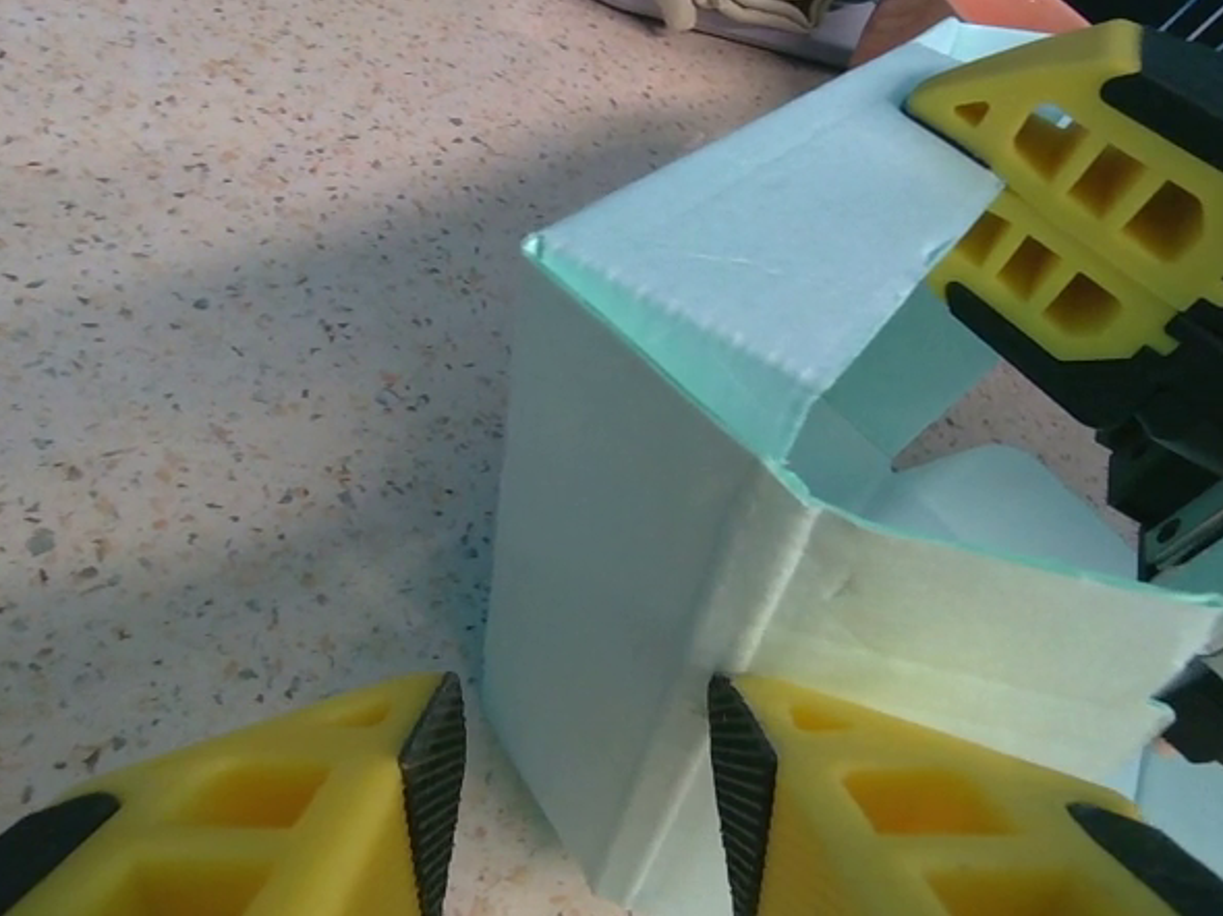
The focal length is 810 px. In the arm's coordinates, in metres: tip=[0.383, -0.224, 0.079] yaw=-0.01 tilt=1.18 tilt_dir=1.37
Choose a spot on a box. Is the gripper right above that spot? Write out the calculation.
Box: at (641, 610)
Going straight down, the gripper lands at: (433, 828)
Gap right in the picture ≈ 0.005 m
Gap up in the picture ≈ 0.013 m
Picture right, in the arm's axes = (cos(yaw), sin(yaw)) = (cos(-0.01), sin(-0.01)) = (1.000, -0.010)
Picture up, in the arm's axes = (-sin(yaw), cos(yaw)) = (0.010, 1.000)
Move = gap right × picture right + gap up × picture up = 0.005 × (1.000, -0.010) + 0.013 × (0.010, 1.000) = (0.005, 0.013) m
Goal = tip + move = (0.383, -0.224) + (0.005, 0.013) = (0.388, -0.211) m
Length of the move = √(0.005² + 0.013²) = 0.014 m
Lined up (within 0.02 m)? 0.014 < 0.02, so yes
